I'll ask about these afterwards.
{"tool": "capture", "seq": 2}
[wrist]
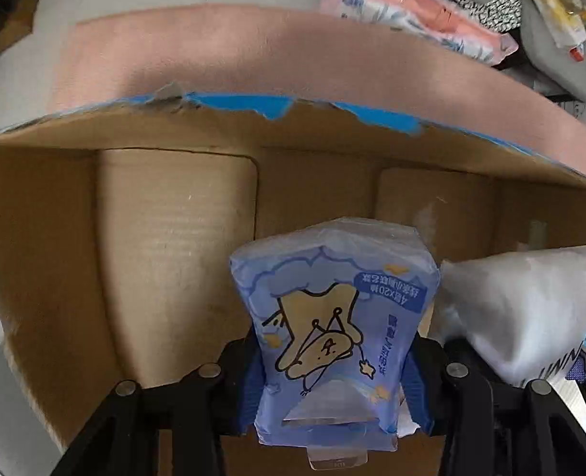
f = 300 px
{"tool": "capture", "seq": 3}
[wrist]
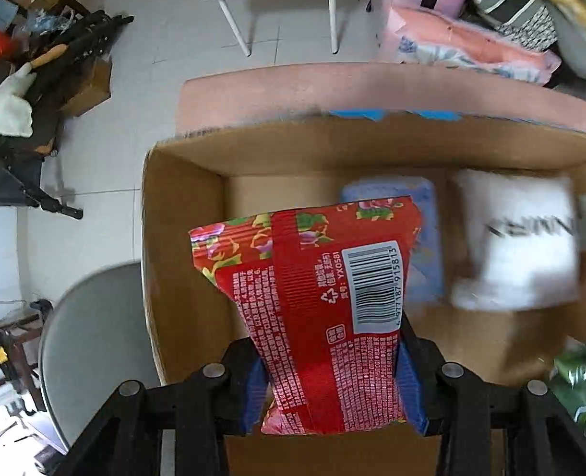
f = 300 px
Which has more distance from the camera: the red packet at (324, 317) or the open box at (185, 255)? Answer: the open box
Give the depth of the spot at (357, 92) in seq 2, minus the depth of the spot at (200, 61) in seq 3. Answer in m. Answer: -0.864m
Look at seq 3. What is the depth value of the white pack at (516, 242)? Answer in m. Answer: 0.165m
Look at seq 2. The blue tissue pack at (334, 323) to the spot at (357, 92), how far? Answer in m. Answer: 0.162m
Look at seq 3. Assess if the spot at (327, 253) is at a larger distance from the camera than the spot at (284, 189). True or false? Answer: false
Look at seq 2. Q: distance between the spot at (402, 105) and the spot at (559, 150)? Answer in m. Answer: 0.207m
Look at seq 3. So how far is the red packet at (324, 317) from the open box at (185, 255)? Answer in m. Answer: 0.142m
